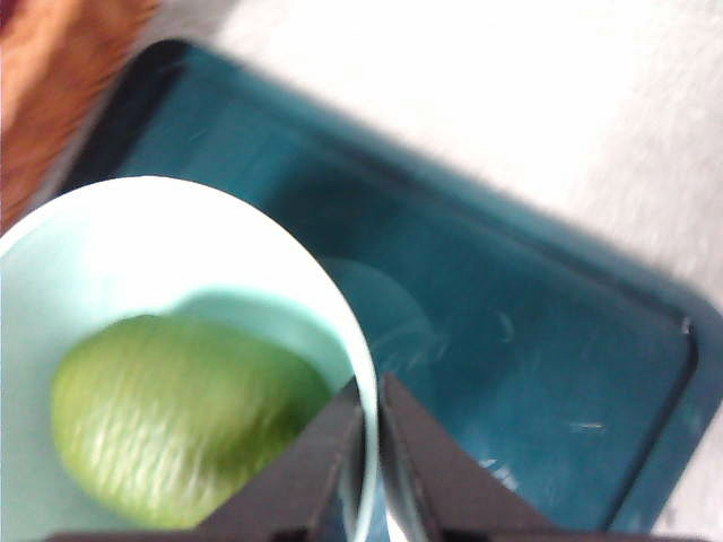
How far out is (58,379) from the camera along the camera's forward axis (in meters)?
0.139

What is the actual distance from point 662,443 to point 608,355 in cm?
3.3

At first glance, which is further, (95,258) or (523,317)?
(523,317)

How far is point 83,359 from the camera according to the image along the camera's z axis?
138 millimetres

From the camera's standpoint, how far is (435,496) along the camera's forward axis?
0.073 metres

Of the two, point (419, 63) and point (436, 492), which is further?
point (419, 63)

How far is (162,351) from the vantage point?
135 millimetres

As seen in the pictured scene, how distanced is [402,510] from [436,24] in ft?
0.614

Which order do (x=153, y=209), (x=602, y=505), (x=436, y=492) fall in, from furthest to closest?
1. (x=602, y=505)
2. (x=153, y=209)
3. (x=436, y=492)

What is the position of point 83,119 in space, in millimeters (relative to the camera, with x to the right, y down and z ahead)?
(-129, -68, 230)

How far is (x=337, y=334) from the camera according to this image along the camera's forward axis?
0.132m

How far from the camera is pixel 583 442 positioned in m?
0.181

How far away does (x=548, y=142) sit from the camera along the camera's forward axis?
19.7 centimetres

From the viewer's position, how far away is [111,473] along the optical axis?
0.125m

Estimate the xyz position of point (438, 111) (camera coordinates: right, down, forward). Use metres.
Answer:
(0.028, -0.064, 0.206)

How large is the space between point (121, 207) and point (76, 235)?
1.7 centimetres

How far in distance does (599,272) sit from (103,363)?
0.163m
